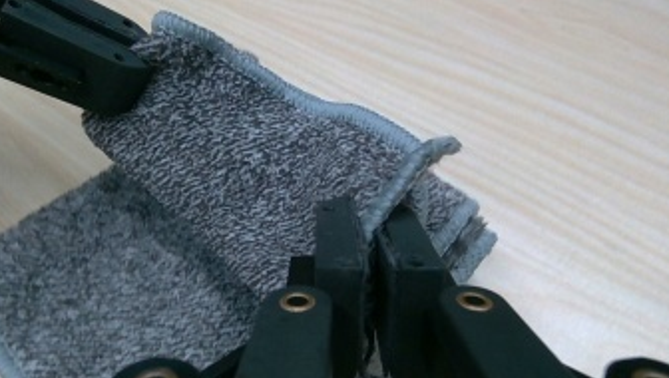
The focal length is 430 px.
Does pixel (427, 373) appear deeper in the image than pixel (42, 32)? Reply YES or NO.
NO.
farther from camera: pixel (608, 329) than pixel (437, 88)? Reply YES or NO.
NO.
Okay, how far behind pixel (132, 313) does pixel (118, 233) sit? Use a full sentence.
Pixel (118, 233) sits deeper in the scene than pixel (132, 313), by 25 millimeters.
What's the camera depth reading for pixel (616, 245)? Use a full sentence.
Relative to the camera, pixel (616, 245) sits at a depth of 172 millimeters.
